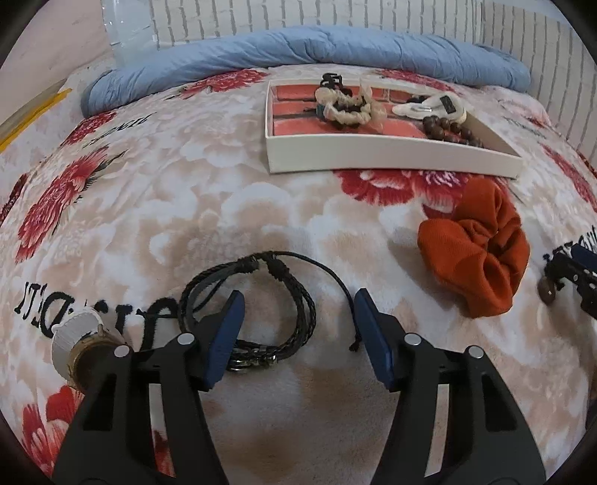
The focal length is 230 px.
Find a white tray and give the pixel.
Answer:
(373, 153)

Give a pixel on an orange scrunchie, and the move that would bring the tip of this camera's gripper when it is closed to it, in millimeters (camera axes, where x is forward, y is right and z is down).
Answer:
(474, 254), offset (-37, 91, -26)

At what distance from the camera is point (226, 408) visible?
0.283 ft

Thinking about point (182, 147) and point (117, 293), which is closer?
point (117, 293)

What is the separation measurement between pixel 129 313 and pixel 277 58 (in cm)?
77.9

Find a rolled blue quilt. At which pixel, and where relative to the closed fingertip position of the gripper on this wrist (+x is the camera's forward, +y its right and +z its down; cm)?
[299,49], offset (42.7, 0.3, -64.0)

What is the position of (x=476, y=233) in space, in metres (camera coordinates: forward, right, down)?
(0.111, 0.110, -0.003)

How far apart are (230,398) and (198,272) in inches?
3.16

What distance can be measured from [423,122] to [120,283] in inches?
14.97

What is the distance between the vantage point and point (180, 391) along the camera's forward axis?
0.158ft

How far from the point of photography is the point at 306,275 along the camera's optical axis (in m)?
0.14

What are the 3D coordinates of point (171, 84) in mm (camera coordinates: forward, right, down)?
(571, -435, -526)

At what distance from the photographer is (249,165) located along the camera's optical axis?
0.21m

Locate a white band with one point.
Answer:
[433,106]

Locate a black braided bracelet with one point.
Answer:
(299, 317)

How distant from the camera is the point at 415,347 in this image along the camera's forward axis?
2.58 inches

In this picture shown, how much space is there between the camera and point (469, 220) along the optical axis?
0.12 meters

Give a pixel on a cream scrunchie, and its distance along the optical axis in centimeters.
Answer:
[347, 108], 23.0 centimeters

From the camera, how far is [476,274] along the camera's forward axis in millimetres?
86

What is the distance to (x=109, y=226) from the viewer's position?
166 millimetres

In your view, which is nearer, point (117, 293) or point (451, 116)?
point (117, 293)

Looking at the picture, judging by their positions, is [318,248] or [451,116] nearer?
[318,248]

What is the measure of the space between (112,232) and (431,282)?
10.17 inches
